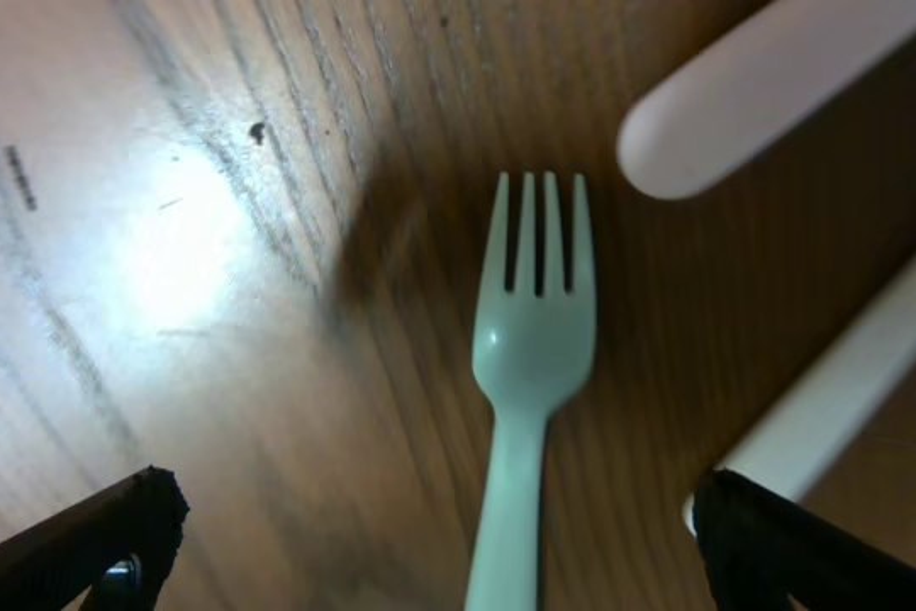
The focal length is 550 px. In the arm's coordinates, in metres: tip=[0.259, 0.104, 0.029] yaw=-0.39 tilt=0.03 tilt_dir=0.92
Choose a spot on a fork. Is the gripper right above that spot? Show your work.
Fork: at (535, 336)
Where the gripper would land: (427, 374)
Error right in the picture ≈ 0.022 m
Error up in the picture ≈ 0.017 m
Picture right, in the arm's axes = (cos(yaw), sin(yaw)) = (cos(-0.39), sin(-0.39)) = (0.925, -0.380)
Picture up, in the arm's axes = (-sin(yaw), cos(yaw)) = (0.380, 0.925)
Move = error right × picture right + error up × picture up = 0.022 × (0.925, -0.380) + 0.017 × (0.380, 0.925) = (0.027, 0.007) m
Target = tip + move = (0.259, 0.104) + (0.027, 0.007) = (0.286, 0.111) m
Length of the move = √(0.027² + 0.007²) = 0.028 m
Lined up (within 0.02 m)? 0.028 ≥ 0.02, so no
